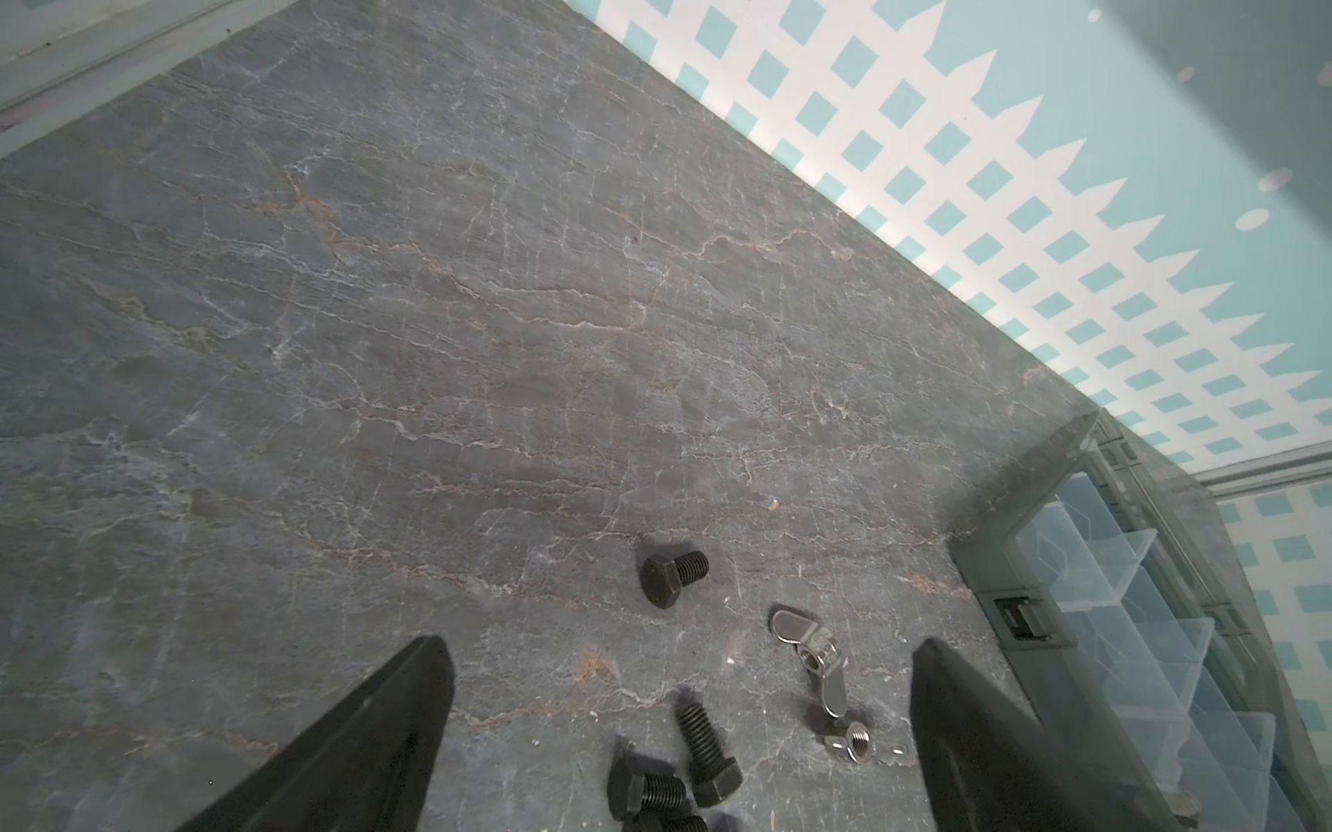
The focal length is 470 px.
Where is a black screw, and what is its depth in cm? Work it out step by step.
Position in the image: (668, 573)
Edge pixels: (646, 594), (694, 551)
Size in the image = √((694 − 646)² + (594 − 551)²) = 64 px
Real size ≈ 3.2 cm
Depth = focal length × real size ÷ size in the image = 470 × 3.2 ÷ 64 = 23.5 cm
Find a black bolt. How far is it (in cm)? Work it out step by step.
Position in the image: (635, 792)
Edge pixels: (608, 792), (680, 780)
Size in the image = √((680 − 608)² + (792 − 780)²) = 73 px
Real size ≈ 3.1 cm
Depth = focal length × real size ÷ size in the image = 470 × 3.1 ÷ 73 = 20.0 cm
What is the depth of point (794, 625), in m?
0.263
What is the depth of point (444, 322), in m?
0.246
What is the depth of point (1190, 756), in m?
0.306
